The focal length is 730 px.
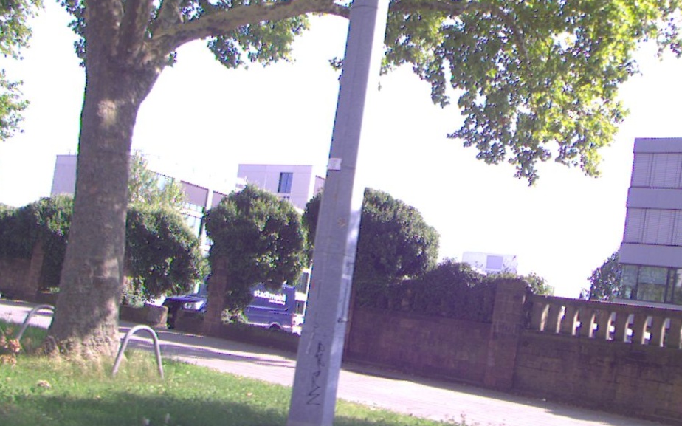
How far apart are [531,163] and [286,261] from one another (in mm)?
8332

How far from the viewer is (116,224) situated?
1068 centimetres

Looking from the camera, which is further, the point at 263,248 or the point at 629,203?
the point at 629,203

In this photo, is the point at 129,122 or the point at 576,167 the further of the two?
the point at 576,167

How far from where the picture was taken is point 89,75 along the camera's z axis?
11.0 metres

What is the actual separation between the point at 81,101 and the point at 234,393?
175 inches

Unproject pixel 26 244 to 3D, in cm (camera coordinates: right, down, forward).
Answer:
(-1125, 122, 2821)

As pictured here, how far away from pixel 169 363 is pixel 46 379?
3.60 metres

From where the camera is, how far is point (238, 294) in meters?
22.0

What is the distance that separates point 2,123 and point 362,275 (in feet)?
40.5

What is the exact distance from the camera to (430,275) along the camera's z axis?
17743mm

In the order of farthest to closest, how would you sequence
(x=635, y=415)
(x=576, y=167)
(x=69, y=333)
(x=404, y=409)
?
(x=576, y=167) > (x=635, y=415) > (x=404, y=409) > (x=69, y=333)

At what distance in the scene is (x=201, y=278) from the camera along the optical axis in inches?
1041

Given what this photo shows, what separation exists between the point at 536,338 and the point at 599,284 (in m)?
52.7

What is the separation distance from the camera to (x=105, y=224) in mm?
10551

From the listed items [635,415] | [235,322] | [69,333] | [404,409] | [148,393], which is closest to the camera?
[148,393]

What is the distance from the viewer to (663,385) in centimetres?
1370

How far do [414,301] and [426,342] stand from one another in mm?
1158

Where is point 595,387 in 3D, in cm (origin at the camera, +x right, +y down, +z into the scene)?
(534, 350, 1454)

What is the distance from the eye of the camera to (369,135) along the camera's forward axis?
26.7 ft

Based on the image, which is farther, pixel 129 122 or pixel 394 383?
pixel 394 383

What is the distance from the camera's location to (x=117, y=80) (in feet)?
36.3

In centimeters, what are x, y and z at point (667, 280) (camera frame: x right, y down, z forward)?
(2182, 416, 4632)
